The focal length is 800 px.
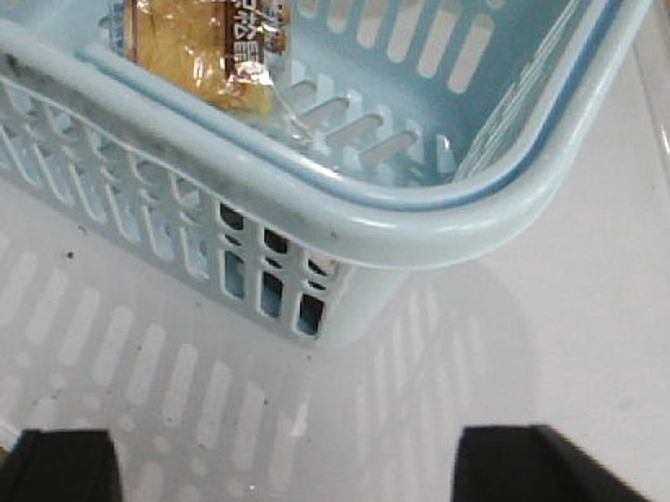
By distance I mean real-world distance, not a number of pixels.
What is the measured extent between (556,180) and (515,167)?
1.3 cm

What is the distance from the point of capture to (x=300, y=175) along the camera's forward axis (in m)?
0.224

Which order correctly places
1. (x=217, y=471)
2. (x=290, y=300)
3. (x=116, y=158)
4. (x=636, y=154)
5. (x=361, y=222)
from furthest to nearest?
(x=636, y=154), (x=217, y=471), (x=290, y=300), (x=116, y=158), (x=361, y=222)

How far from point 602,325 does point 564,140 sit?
0.213m

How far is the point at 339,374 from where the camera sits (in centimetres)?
39.7

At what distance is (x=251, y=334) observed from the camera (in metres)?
0.398

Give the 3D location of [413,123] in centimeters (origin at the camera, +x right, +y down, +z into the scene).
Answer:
(4.4, -7.3, 46.7)

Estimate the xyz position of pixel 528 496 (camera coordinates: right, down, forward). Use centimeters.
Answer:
(2.3, 2.9, 9.7)

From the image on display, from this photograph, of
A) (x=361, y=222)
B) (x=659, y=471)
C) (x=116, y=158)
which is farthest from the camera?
(x=659, y=471)

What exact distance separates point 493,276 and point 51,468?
359mm

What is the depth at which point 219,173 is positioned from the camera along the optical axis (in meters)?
0.227

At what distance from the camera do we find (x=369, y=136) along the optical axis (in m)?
0.458

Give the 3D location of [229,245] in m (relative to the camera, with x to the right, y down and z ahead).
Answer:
(-0.043, -0.002, 0.323)

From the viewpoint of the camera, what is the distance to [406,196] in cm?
22.5

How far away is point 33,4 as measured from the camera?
452 millimetres

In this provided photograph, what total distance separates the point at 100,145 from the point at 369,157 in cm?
17.4

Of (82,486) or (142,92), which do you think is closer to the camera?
(82,486)

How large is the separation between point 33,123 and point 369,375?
0.645ft

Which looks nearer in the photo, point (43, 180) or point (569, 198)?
point (43, 180)

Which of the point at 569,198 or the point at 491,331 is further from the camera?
the point at 569,198

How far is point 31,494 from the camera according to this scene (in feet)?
0.300

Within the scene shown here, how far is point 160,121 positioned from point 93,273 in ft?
0.644

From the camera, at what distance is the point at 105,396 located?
0.374m
